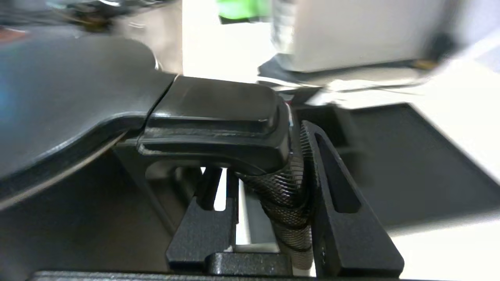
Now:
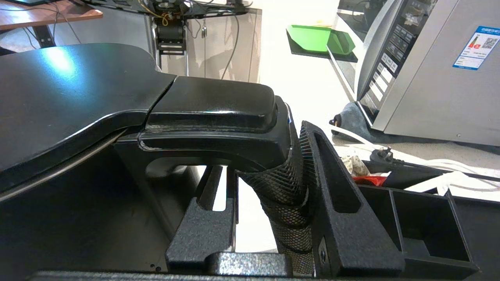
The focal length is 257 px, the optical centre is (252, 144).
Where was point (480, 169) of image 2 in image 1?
[384, 82]
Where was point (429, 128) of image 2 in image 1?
[338, 58]
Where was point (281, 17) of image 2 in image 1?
out of view
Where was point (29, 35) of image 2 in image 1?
out of view
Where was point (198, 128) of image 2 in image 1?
moved
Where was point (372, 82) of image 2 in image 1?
[278, 30]
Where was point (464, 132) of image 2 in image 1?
[369, 54]
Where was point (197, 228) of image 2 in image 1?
on the gripper
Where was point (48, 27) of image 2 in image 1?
out of view
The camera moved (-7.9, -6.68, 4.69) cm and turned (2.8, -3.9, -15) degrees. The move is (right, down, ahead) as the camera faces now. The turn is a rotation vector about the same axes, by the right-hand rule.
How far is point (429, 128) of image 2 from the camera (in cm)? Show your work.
Same point in image 1: (338, 58)
Lens distortion: small
Corrected for the turn = (338, 58) rotated by (-2.8, 3.9, 15) degrees = (375, 97)
Shift in x = 375 - 429 = -54 px
Pixels from centre = 375 - 252 = 123 px
Depth = (focal length * move right - pixels from centre * move ahead) / shift = (257 * (-7.9) - 123 * 4.69) / (-54) = (-2030.3 - 576.87) / (-54) = -2607.17 / (-54) = 48.3 cm
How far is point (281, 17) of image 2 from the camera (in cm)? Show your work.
Same point in image 1: out of view, so can't triangulate
Depth by eye ~ 111.5 cm
